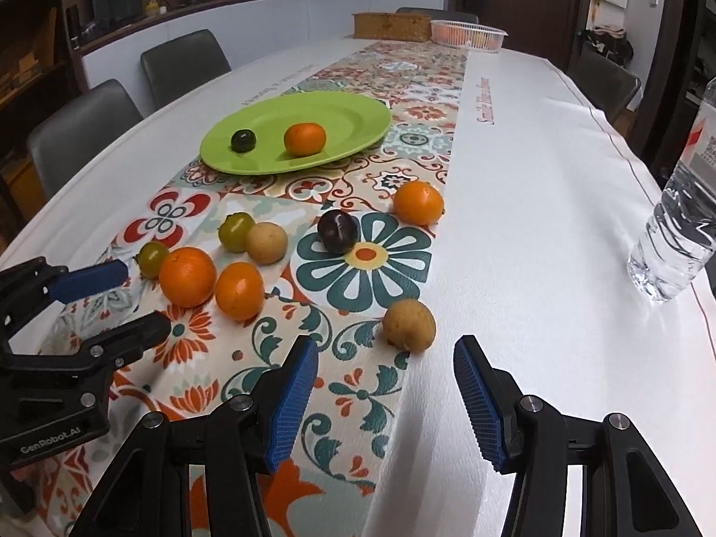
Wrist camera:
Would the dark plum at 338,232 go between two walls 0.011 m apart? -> no
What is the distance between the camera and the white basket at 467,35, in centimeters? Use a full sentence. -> The camera is separated from the white basket at 467,35 by 78.6 cm.
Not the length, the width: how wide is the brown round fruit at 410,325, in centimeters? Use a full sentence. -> The width of the brown round fruit at 410,325 is 2.8 cm.
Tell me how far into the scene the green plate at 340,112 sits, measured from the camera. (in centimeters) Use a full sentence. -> The range from the camera to the green plate at 340,112 is 36.7 cm.
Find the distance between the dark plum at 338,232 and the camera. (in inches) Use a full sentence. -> The camera sees the dark plum at 338,232 at a depth of 7.9 in.
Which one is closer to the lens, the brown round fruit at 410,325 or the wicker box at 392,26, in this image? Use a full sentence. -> Of the wicker box at 392,26 and the brown round fruit at 410,325, the one nearer the lens is the brown round fruit.
